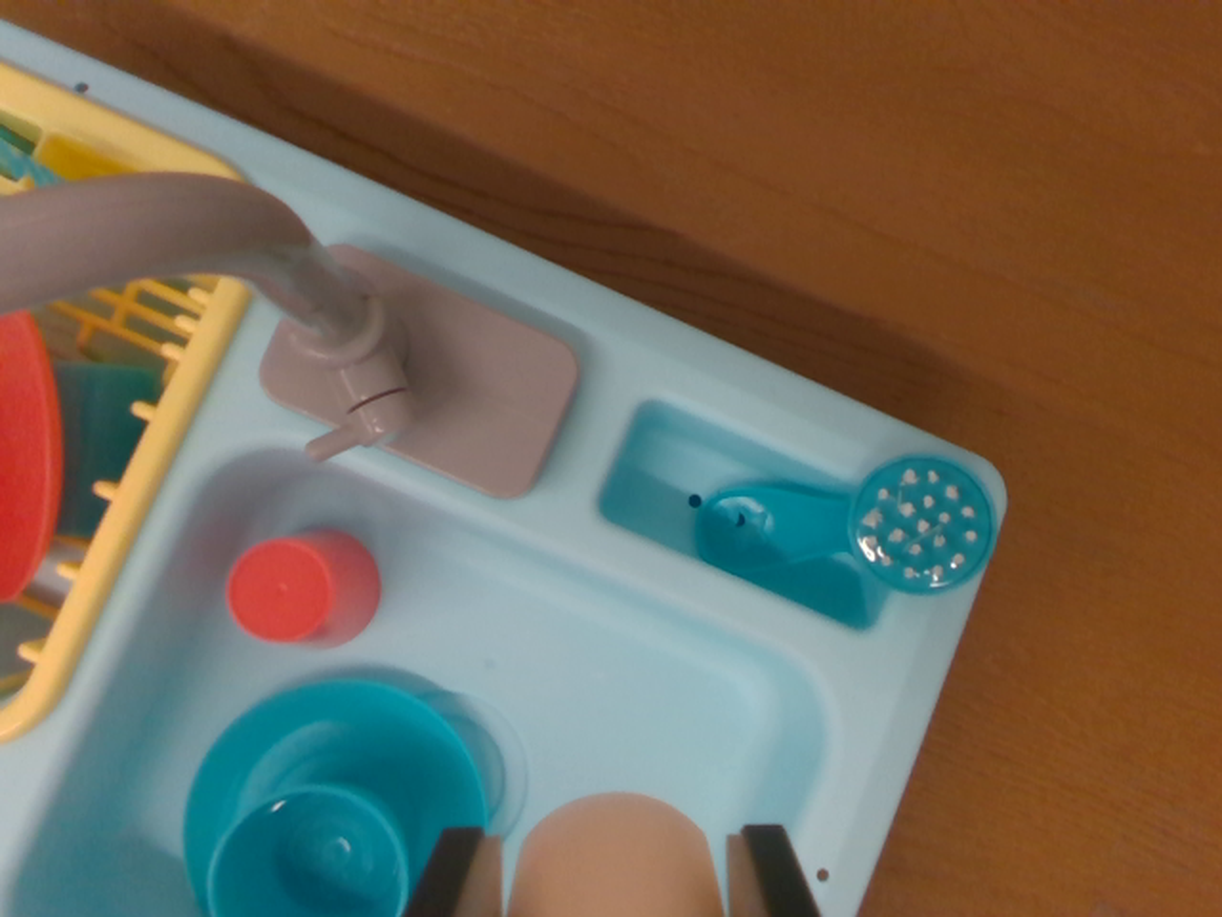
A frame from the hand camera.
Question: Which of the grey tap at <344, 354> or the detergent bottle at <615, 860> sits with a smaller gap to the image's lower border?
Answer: The detergent bottle.

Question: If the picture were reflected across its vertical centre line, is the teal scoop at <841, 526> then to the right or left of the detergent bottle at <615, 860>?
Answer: Left.

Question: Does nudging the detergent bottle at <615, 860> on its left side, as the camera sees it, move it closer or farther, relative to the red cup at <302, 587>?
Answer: Farther.

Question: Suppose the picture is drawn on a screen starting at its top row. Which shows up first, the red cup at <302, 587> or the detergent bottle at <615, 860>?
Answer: The red cup.

